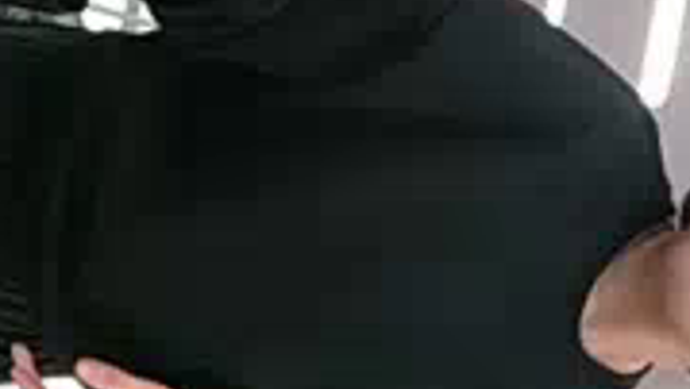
A string stretched from the spot at pixel [425, 186] to the spot at pixel [406, 248] would measure 54 mm.
A string stretched from the spot at pixel [668, 252] to the spot at pixel [267, 209] would measure 323 mm.
A string stretched from the spot at pixel [298, 259] to the spot at pixel [668, 136] would measure 3938 mm.
In camera coordinates, the spot at pixel [425, 186] has a depth of 688 mm.
Between the spot at pixel [668, 136] and the spot at pixel [668, 252], the one closer to the camera is the spot at pixel [668, 252].
